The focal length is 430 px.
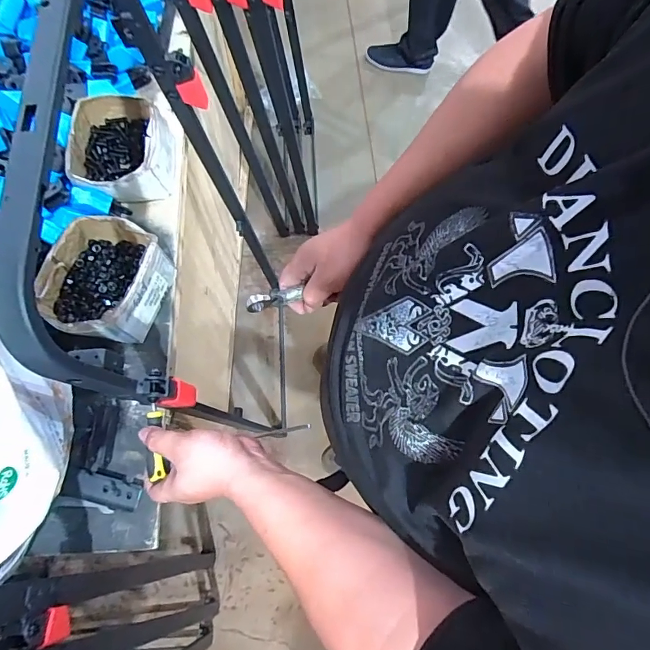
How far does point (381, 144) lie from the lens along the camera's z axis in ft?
5.88

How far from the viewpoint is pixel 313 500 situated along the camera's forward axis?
396 mm

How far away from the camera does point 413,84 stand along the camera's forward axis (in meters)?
1.87

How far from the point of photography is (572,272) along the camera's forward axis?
0.21 metres

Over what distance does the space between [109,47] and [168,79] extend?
0.21m

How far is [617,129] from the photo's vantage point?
0.618 feet

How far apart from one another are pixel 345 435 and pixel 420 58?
1.95 metres

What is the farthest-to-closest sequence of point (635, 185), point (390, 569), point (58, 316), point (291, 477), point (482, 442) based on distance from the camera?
point (58, 316) > point (291, 477) > point (390, 569) > point (482, 442) > point (635, 185)

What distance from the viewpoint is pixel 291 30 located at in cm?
142.5

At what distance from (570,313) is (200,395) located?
3.257ft

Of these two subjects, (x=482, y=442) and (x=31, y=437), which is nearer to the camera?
(x=482, y=442)

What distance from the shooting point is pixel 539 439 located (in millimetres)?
188

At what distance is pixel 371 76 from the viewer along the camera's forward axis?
1937 millimetres

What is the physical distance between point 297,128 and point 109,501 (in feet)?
5.15

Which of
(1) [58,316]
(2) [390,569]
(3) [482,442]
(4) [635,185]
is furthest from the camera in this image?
(1) [58,316]

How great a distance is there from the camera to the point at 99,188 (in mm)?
659

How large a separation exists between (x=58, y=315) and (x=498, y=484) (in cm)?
63.4

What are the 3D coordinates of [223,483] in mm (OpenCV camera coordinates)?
(-98, 153, 416)

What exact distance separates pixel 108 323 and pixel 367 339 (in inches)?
15.71

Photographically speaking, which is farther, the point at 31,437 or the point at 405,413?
the point at 31,437

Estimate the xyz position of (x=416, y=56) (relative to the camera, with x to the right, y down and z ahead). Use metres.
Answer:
(0.384, -1.132, 1.815)

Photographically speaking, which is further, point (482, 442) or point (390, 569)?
point (390, 569)

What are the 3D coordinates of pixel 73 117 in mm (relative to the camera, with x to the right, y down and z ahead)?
(-409, -337, 700)
